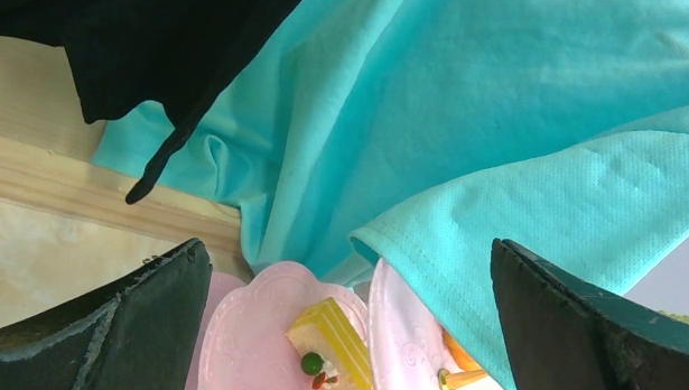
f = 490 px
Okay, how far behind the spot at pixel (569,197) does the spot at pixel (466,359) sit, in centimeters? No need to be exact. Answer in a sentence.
From the camera, the spot at pixel (466,359) is more distant than the spot at pixel (569,197) by 4 cm.

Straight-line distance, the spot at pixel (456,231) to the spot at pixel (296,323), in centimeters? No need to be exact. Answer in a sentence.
The distance of the spot at pixel (456,231) from the spot at pixel (296,323) is about 14 cm.

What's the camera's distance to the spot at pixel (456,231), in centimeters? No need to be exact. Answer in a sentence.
The depth of the spot at pixel (456,231) is 24 cm.

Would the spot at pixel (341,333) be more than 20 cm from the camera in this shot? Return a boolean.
True

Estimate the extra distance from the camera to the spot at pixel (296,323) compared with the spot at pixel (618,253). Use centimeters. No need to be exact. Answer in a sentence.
Subtracting the depth of the spot at pixel (618,253) from that of the spot at pixel (296,323) gives 12 cm.

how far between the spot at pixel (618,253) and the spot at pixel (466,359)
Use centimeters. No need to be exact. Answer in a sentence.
The segment joining the spot at pixel (618,253) and the spot at pixel (466,359) has a length of 10 cm.

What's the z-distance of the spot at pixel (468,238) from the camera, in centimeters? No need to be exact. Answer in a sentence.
Seen from the camera, the spot at pixel (468,238) lies at a depth of 23 cm.

